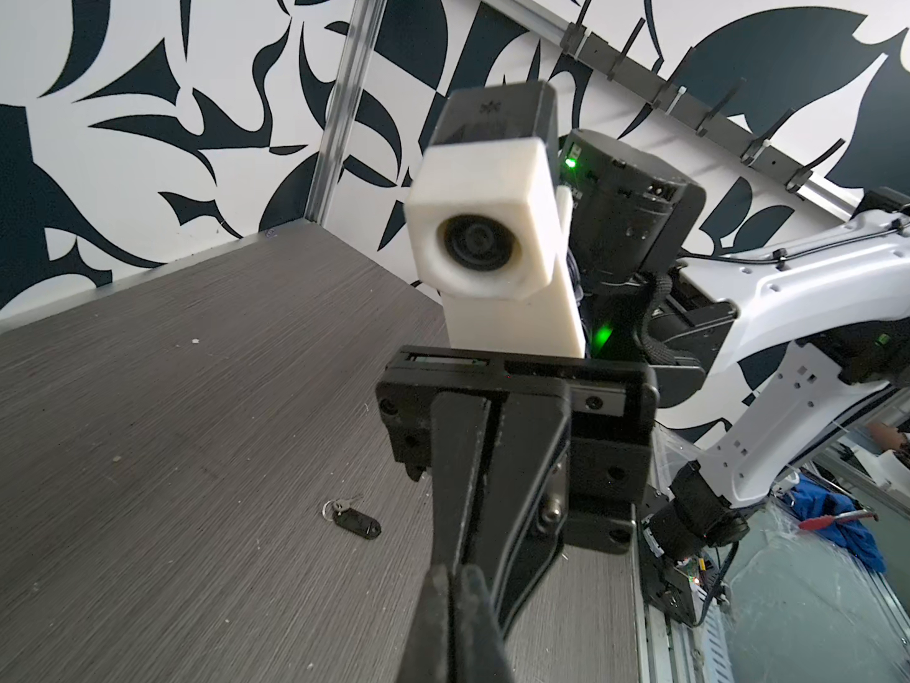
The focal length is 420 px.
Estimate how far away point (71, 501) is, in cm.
32.6
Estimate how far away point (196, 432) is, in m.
0.41
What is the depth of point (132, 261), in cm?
53.6
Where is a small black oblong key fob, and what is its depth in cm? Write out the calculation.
Pixel: (362, 524)
Edge pixels: (333, 511), (379, 533)
Size in pixels = √((379 − 333)² + (533 − 511)²) = 51 px
Actual size ≈ 5.0 cm
Depth = focal length × actual size ÷ size in pixels = 420 × 5.0 ÷ 51 = 41.2 cm
